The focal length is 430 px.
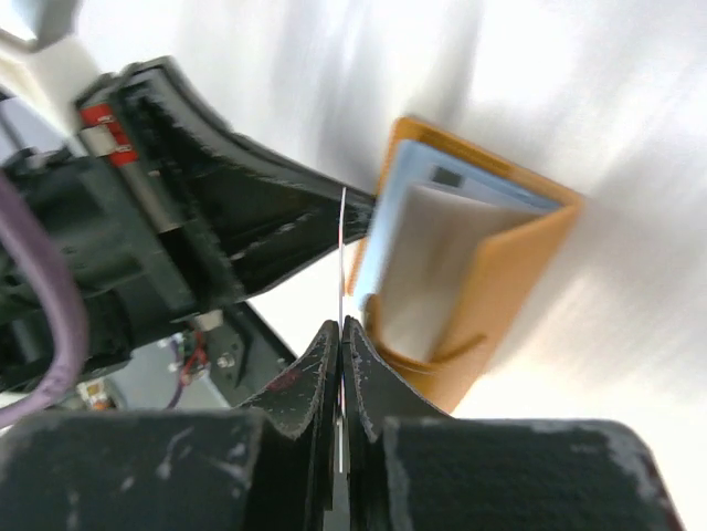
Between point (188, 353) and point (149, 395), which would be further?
point (149, 395)

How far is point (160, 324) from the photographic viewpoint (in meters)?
0.372

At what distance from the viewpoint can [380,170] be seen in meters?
0.217

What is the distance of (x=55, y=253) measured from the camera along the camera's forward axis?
0.156 metres

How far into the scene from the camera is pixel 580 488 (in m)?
0.030

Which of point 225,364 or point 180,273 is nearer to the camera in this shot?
point 180,273

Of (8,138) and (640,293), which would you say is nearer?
(640,293)

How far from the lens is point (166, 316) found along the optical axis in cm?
37.4

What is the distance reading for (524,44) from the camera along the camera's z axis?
156 mm

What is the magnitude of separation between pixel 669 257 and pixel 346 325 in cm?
11.1

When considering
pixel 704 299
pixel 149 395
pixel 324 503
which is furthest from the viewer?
pixel 149 395

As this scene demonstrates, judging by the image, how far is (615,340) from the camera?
163mm

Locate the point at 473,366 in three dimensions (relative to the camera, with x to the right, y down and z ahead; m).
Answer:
(0.054, 0.044, 0.193)

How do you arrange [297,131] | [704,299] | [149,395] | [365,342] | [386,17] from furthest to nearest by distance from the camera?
[149,395] > [297,131] > [386,17] > [704,299] > [365,342]

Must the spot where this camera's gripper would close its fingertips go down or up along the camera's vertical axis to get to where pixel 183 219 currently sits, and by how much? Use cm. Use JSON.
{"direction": "up", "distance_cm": 3.9}

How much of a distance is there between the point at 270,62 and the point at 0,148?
438mm

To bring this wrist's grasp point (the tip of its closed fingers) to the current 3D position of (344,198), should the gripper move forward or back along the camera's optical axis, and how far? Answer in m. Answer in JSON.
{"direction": "forward", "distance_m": 0.053}

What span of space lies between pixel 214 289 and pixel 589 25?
17.3 cm

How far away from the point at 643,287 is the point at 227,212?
0.164 meters

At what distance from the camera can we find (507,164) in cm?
17.1

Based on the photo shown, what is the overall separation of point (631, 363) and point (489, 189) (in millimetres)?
85

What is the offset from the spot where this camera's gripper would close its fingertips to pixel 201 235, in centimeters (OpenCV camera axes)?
(-5.8, -3.4, 2.7)

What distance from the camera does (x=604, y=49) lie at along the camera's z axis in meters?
0.140

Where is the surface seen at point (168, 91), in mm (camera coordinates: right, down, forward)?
(-67, -65, 157)

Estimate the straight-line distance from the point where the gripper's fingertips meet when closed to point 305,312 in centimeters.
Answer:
15.1

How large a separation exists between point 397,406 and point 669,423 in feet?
0.457

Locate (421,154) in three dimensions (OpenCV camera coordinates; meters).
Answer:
(0.029, -0.049, 0.185)
